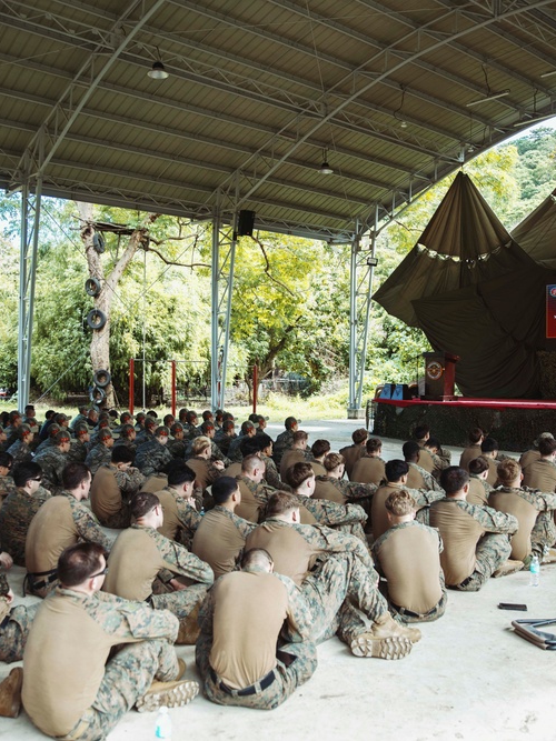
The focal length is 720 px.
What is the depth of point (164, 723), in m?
2.984
